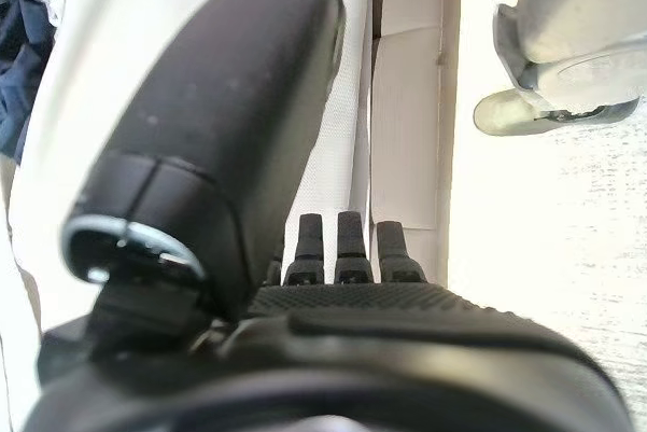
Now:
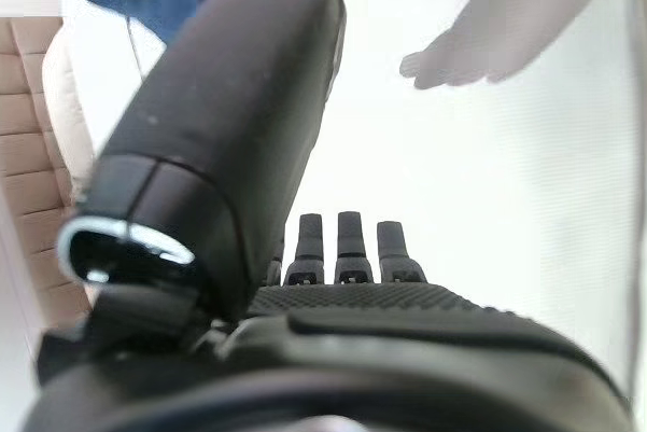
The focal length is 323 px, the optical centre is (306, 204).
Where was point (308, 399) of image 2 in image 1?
on the gripper
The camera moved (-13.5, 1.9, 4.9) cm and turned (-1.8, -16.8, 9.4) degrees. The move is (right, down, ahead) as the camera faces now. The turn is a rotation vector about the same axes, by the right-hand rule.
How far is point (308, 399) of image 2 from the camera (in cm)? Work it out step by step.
Same point in image 1: it moves with the camera, so can't triangulate
Estimated depth ≈ 4.8 cm
